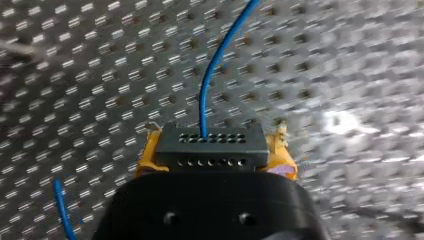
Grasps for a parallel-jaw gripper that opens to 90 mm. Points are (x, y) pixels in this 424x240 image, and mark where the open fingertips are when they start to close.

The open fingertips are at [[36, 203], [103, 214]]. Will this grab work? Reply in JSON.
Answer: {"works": false, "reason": "slips"}

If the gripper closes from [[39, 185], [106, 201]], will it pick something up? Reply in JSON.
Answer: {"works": true}

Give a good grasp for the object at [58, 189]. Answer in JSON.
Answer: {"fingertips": [[59, 221], [71, 165]]}

